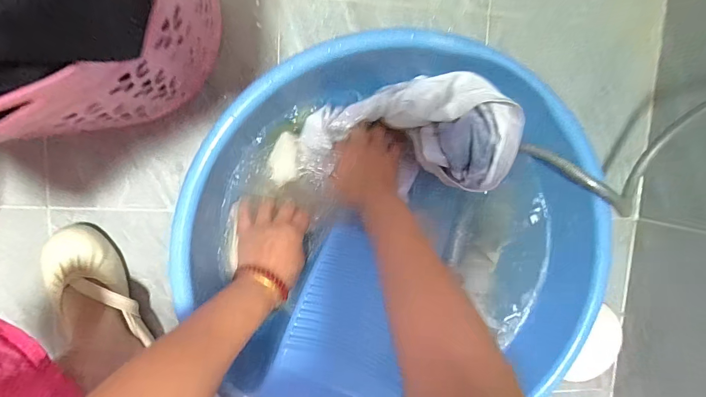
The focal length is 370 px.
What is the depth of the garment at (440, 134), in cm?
43.3
